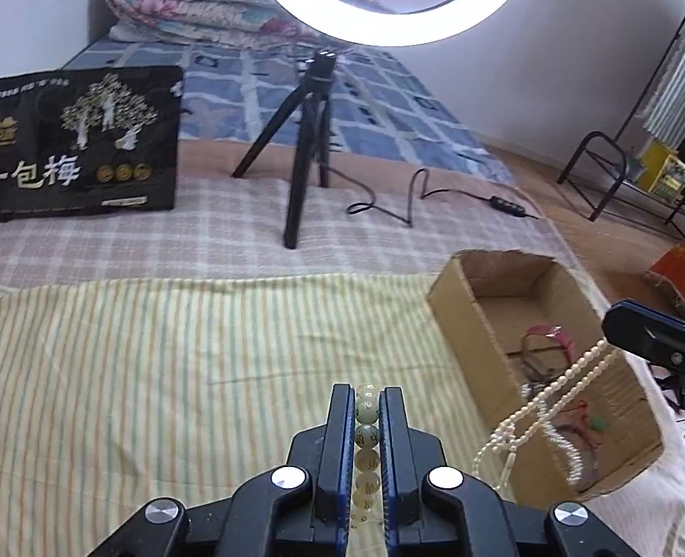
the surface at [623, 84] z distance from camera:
66.3 inches
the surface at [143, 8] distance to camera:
29.8 inches
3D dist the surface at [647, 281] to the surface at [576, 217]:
17.6 inches
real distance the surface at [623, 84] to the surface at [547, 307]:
83.8 inches
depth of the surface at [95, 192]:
13.6 inches
